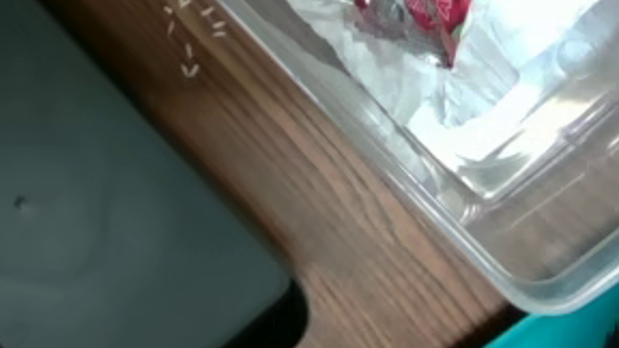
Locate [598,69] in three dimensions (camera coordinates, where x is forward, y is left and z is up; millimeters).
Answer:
(332, -136, 50)

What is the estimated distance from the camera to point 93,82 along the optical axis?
1.123 feet

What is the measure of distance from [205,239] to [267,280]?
1.50 inches

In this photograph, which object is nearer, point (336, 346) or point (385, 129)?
point (385, 129)

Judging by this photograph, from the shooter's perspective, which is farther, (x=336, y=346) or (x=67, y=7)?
(x=336, y=346)

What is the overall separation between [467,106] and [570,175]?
72mm

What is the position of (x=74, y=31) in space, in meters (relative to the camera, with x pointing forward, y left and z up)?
(0.337, 0.117, 0.071)

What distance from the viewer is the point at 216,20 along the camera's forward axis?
0.335 meters

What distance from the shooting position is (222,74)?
0.341 m

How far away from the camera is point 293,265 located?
364 mm

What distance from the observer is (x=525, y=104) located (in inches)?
13.13

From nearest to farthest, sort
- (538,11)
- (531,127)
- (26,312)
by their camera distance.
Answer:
1. (538,11)
2. (531,127)
3. (26,312)

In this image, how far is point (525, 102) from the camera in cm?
33.3

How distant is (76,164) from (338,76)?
14.4 cm

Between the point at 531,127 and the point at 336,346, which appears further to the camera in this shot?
the point at 336,346

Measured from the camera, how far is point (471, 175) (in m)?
0.347

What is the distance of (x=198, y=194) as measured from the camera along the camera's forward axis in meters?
0.355

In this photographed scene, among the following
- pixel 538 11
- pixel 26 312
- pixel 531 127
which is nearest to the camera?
pixel 538 11

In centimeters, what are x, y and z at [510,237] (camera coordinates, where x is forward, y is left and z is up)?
(35.5, -9.8, -3.0)

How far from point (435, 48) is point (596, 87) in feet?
0.329

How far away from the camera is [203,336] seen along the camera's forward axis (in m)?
0.372

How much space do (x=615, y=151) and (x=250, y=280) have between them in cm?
19.0
